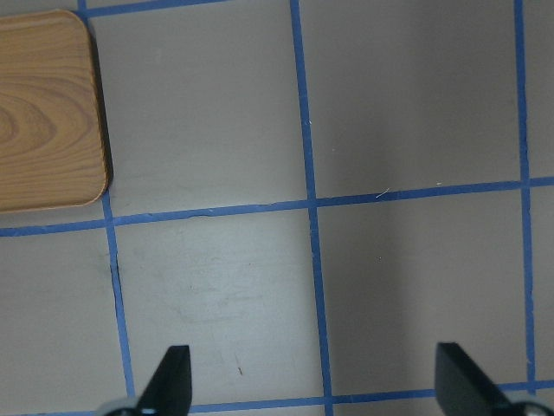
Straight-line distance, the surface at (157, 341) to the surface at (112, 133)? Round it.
25 centimeters
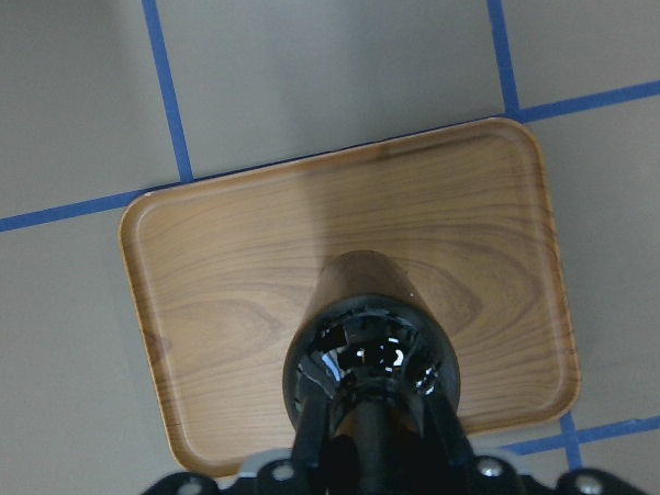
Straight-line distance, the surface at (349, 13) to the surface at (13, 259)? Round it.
32 centimeters
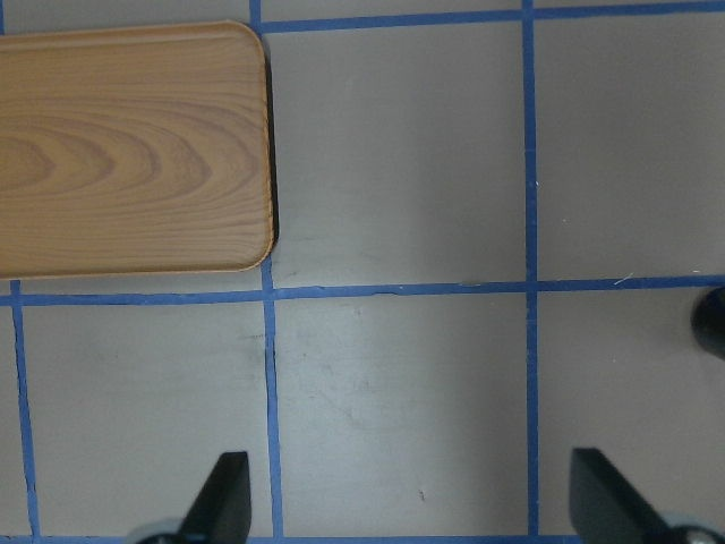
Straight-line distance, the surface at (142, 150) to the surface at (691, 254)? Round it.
51 centimeters
